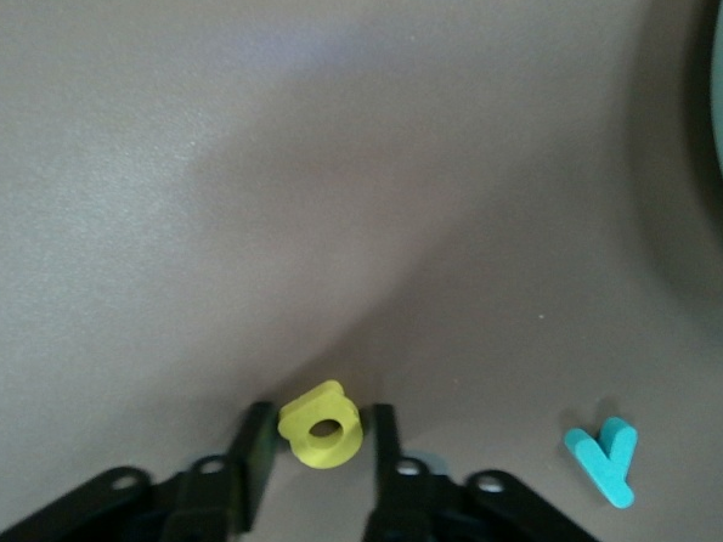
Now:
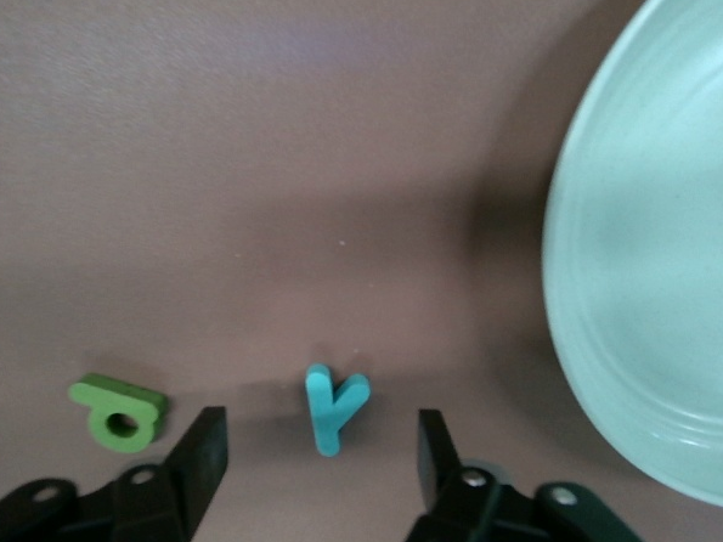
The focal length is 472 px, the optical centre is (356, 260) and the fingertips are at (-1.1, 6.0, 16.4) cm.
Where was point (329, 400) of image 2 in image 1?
[604, 457]
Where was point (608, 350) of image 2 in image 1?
out of view
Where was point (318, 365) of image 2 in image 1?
[573, 430]
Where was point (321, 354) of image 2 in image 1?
[568, 417]
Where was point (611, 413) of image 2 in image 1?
out of view
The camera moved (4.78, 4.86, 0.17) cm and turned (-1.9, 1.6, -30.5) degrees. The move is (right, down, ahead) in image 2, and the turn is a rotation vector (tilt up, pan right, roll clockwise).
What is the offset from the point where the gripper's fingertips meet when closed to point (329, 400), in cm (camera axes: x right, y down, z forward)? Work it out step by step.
Match in image 1: (604, 457)
Lens distortion: small
Corrected for the turn = (604, 457) rotated by (1.9, -1.6, 30.5) degrees = (458, 530)
Disparity in y = 530 − 400 = 130 px
Pixels from centre = 530 − 260 = 270 px
Depth = (focal length × move down − pixels from centre × move ahead) ÷ disparity = (472 × 4.86 − 270 × 0.17) ÷ 130 = (2293.92 − 45.9) ÷ 130 = 2248.02 ÷ 130 = 17.3 cm
Right of the camera = (x − centre x) × depth ÷ focal length = (329 − 356) × 17.3 ÷ 472 = -1.0 cm
Down from the camera = (y − centre y) × depth ÷ focal length = (400 − 260) × 17.3 ÷ 472 = 5.1 cm
From the fingertips = (right, down, depth) − fingertips = (-1.0, 5.1, 17.3) − (-1.1, 6.0, 16.4) = (0.1, -0.9, 0.9) cm
Would the fingertips close on that exact spot? maybe
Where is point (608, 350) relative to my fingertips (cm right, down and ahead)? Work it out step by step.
Match in image 1: out of view, so can't triangulate
Estimated depth ≈ 16.5 cm
Right of the camera = (x − centre x) × depth ÷ focal length = (608 − 356) × 16.5 ÷ 472 = 8.8 cm
Down from the camera = (y − centre y) × depth ÷ focal length = (350 − 260) × 16.5 ÷ 472 = 3.1 cm
From the fingertips = (right, down, depth) − fingertips = (8.8, 3.1, 16.5) − (-1.1, 6.0, 16.4) = (9.9, -2.9, 0.1) cm
Would the fingertips close on that exact spot? no
